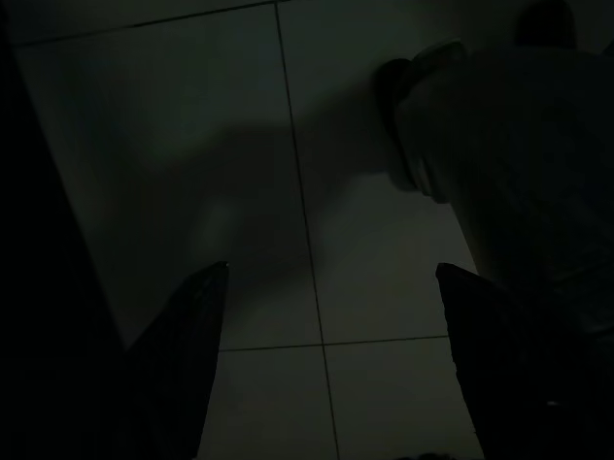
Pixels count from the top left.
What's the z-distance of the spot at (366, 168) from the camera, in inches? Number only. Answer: 22.5
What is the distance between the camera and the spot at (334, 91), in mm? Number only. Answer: 533
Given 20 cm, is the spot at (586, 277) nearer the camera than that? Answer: Yep
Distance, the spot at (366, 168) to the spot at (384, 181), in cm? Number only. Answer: 3.3
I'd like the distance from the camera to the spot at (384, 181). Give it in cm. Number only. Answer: 57.9
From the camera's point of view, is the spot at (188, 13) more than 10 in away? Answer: Yep
